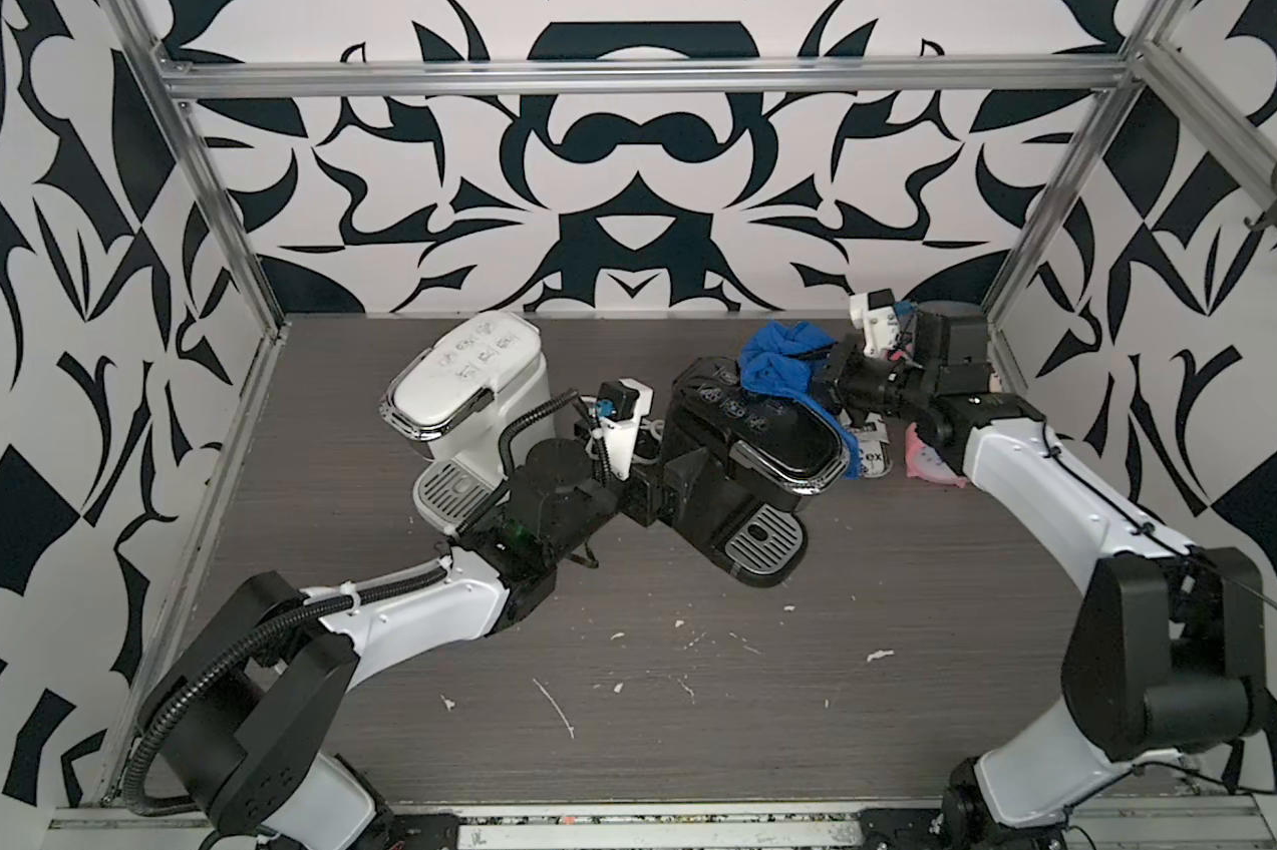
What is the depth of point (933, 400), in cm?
69.3
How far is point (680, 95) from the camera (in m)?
0.98
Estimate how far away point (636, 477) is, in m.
0.72
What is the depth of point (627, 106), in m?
0.99
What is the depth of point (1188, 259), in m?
0.86
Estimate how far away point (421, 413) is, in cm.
82.5
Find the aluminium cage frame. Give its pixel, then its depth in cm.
(1130, 72), 92.0 cm
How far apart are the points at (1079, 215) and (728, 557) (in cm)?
69.2
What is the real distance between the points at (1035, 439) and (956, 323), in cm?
12.7
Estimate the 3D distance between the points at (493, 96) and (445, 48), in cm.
8.4
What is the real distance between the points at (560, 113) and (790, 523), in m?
0.61
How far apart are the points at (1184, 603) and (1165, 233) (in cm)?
58.8
